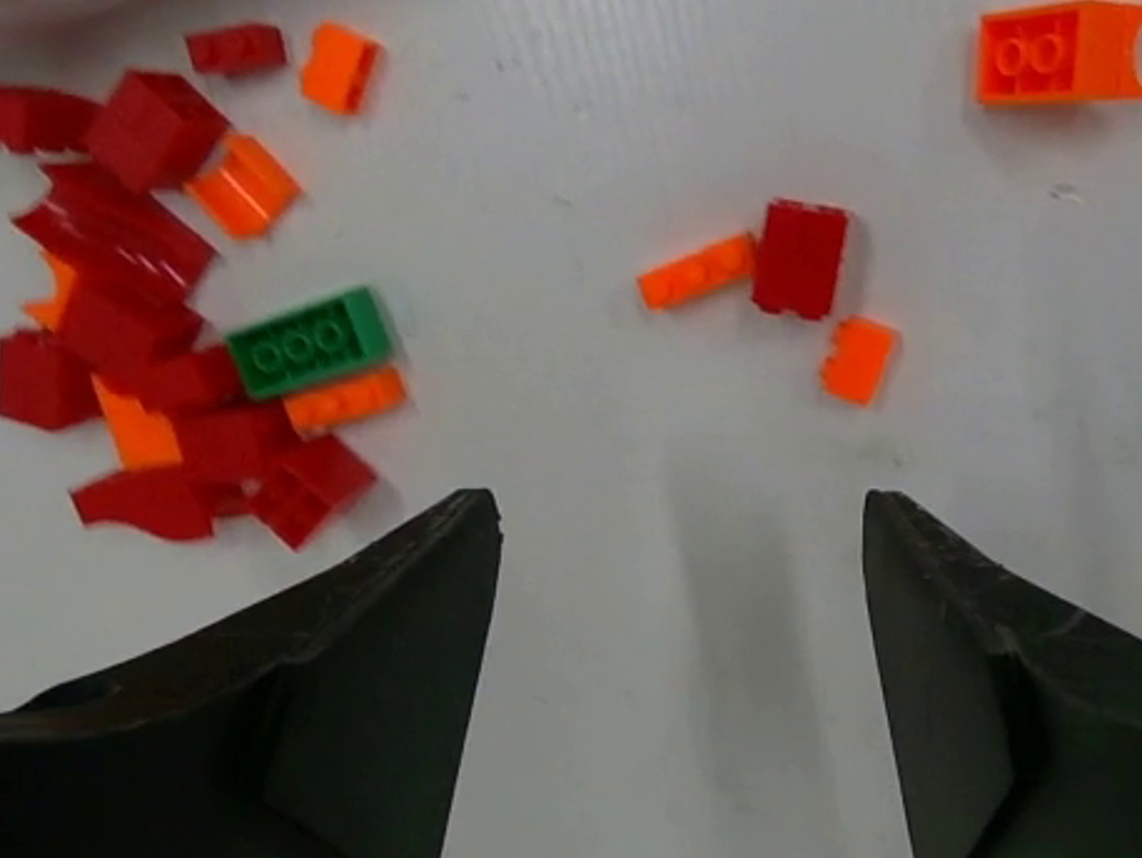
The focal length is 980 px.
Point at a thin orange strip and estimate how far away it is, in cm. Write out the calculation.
Position in the image: (696, 270)
Opposite edges: (642, 294), (754, 252)
Size in pixels = sqrt((754 - 642)^2 + (294 - 252)^2) = 120 px
True size: about 2.4 cm
Depth = focal length * true size / size in pixels = 980 * 2.4 / 120 = 19.6 cm
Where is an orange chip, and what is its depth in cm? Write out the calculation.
Position in the image: (858, 360)
Opposite edges: (842, 400), (871, 321)
Size in pixels = sqrt((871 - 842)^2 + (400 - 321)^2) = 84 px
True size: about 1.7 cm
Depth = focal length * true size / size in pixels = 980 * 1.7 / 84 = 19.8 cm
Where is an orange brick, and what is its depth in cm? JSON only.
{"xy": [1065, 53], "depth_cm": 16.3}
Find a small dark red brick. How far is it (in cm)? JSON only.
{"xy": [799, 258], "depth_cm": 18.5}
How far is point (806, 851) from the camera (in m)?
0.237
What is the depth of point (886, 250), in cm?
19.6
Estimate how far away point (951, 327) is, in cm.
19.8
